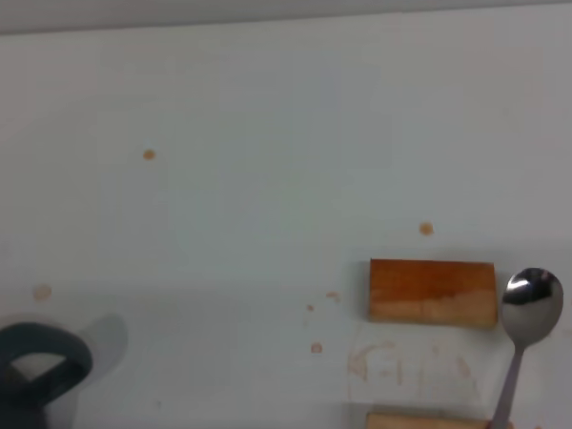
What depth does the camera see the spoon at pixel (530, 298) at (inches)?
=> 10.6 inches
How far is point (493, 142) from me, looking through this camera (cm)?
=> 34.1 centimeters
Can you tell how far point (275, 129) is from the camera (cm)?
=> 36.9 centimeters
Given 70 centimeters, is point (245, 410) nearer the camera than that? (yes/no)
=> Yes
